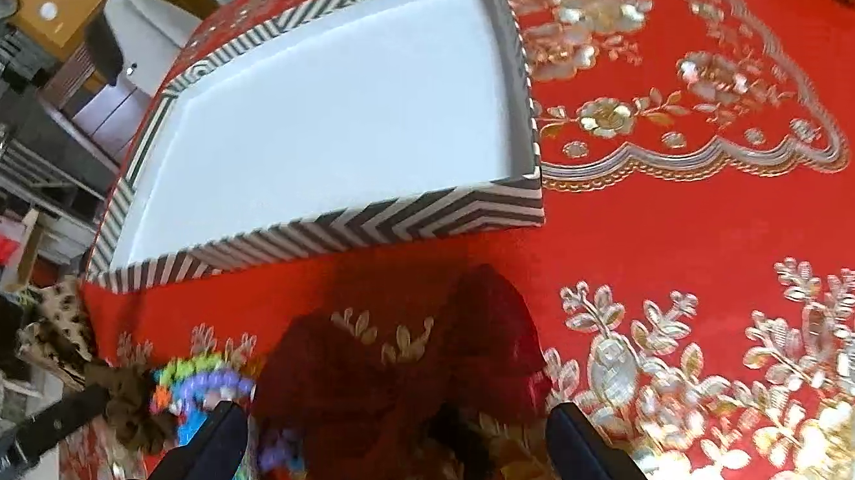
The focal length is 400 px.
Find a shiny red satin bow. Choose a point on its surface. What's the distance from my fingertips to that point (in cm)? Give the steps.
Where the fingertips would meet: pixel (392, 408), depth: about 12.9 cm
Shiny red satin bow: pixel (358, 412), depth: about 13.2 cm
Forward = object depth - fingertip depth = 13.2 - 12.9 = 0.3 cm
Right of the fingertips: about -1.2 cm
Down from the fingertips: about 0.2 cm
Total distance = sqrt(forward^2 + right^2 + down^2) = sqrt(0.3^2 + (-1.2)^2 + 0.2^2) = 1.3 cm
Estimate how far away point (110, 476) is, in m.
0.226
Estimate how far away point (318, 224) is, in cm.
16.3
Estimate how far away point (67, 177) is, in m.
1.588
